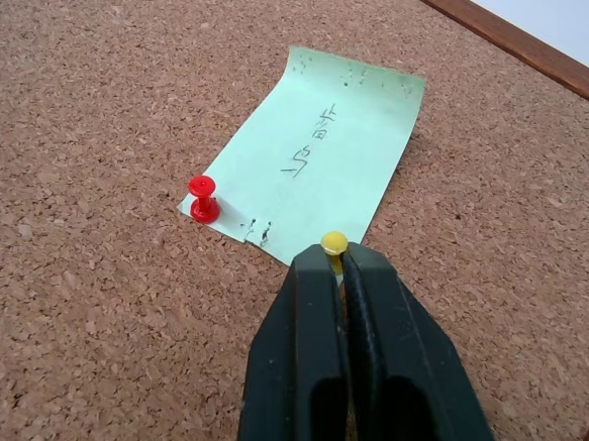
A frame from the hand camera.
### How far apart are the yellow pushpin at 333,245 and the green note at 324,159 in real space, point to point?
Options: 8 cm | 4 cm
4 cm

### need distance point 259,317 to the red pushpin at 204,196
Options: 1 cm | 2 cm | 3 cm
3 cm

### Find the depth of the green note at 324,159.
Options: 13 cm | 9 cm
13 cm

### Do you think the yellow pushpin at 333,245 or point 280,58 is closer to the camera?
Options: point 280,58 | the yellow pushpin at 333,245
the yellow pushpin at 333,245

### camera to the red pushpin at 204,196 distance pls
Options: 19 cm | 37 cm | 10 cm
10 cm

### How far does the camera sit from point 475,280?
Options: 11 cm | 21 cm
11 cm

### So how far away from us is point 573,39 in this picture?
Options: 20 cm | 12 cm | 35 cm | 7 cm
20 cm

### So how far is point 280,58 from point 475,280?
Options: 21 cm | 11 cm
11 cm

